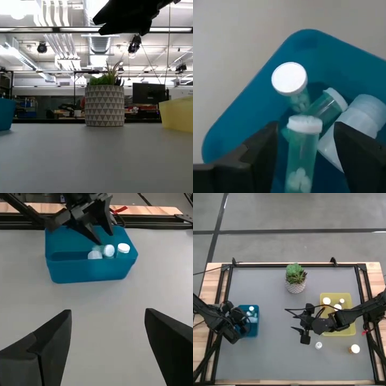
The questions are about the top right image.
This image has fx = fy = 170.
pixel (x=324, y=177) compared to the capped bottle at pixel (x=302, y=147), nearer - The capped bottle at pixel (x=302, y=147).
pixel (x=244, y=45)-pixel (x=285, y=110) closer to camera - Pixel (x=285, y=110).
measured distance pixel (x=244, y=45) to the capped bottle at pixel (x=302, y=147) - 17.0 centimetres.
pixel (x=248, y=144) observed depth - 7.2 centimetres.
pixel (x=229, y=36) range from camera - 24.9 centimetres.
